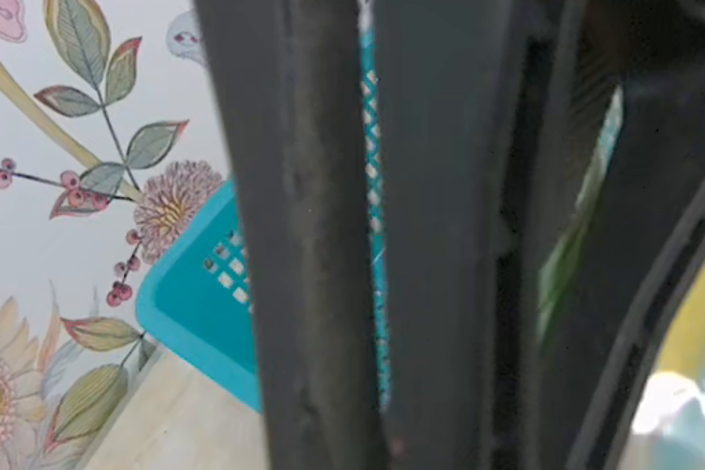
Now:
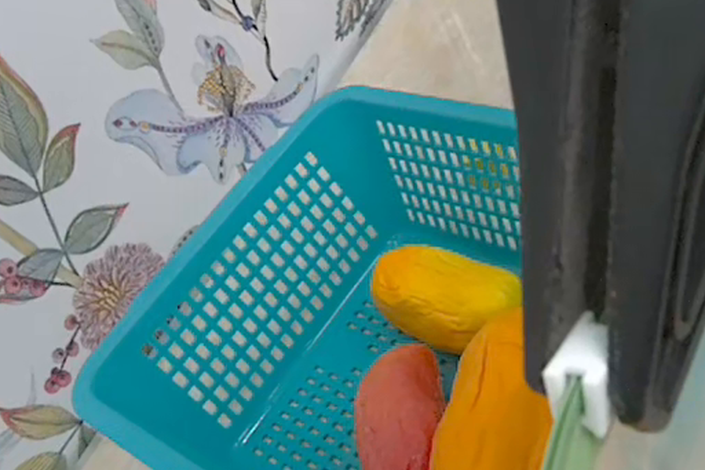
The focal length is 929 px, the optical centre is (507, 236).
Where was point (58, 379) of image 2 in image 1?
[120, 293]
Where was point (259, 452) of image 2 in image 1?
hidden
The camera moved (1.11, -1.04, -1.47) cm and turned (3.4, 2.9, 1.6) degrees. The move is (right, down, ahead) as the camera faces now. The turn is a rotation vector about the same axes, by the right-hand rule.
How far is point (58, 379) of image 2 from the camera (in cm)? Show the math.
Same point in image 1: (120, 293)
Lens distortion: small, but non-square pixels can throw off triangulation
Estimated depth ≈ 66.5 cm
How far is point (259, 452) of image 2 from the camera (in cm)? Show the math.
Same point in image 1: hidden, so can't triangulate
Estimated depth ≈ 58.3 cm
